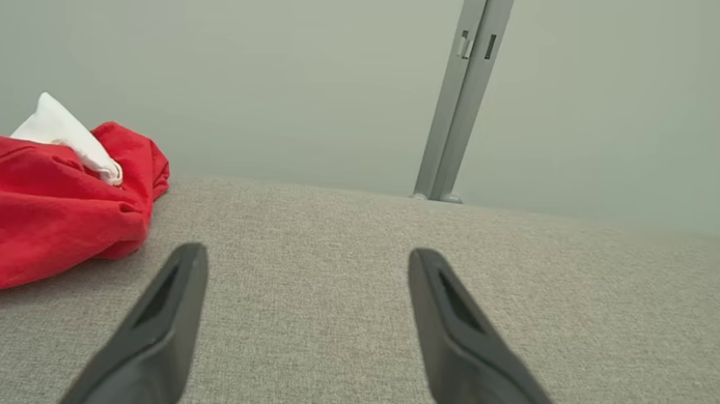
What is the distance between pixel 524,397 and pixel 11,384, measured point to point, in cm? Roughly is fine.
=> Straight line: 24 cm.
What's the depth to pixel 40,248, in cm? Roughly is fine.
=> It's 25 cm away.
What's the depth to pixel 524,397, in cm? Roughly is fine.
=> Close to 8 cm.
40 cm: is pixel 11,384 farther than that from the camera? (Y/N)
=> N
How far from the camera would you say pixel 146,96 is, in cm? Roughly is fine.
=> It's about 66 cm away.
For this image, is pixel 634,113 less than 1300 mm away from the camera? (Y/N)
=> Y
